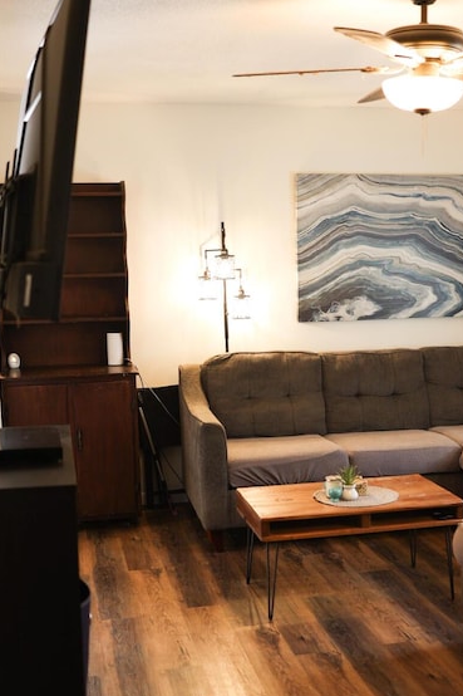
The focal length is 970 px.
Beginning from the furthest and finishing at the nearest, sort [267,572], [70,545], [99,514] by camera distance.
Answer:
1. [99,514]
2. [267,572]
3. [70,545]

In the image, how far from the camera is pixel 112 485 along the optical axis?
17.2ft

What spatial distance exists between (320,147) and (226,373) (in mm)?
1503

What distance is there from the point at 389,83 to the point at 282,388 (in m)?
2.42

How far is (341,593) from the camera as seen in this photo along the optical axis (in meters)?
4.17

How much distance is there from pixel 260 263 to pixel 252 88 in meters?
1.07

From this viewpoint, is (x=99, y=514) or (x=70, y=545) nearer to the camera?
(x=70, y=545)

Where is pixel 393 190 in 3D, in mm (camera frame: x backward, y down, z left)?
(-5938, -960, -990)

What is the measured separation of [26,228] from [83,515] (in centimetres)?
348

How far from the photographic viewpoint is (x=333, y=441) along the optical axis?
5.25 metres

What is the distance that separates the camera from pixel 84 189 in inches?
219

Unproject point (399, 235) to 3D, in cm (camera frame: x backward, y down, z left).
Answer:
(-595, -69, -103)

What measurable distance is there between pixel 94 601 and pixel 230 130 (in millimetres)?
2917

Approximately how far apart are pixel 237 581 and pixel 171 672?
1017 mm

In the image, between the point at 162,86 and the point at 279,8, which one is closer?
the point at 279,8

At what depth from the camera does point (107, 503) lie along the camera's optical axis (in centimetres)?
525

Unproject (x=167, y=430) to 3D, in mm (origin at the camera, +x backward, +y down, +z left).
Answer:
(-5725, 485, 374)

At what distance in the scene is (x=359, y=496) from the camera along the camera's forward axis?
403 centimetres

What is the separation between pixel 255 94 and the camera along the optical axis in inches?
213

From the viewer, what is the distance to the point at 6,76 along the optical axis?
4.87m

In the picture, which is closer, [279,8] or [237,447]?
[279,8]

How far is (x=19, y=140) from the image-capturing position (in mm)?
2475

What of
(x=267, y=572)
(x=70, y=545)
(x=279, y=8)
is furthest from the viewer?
(x=267, y=572)
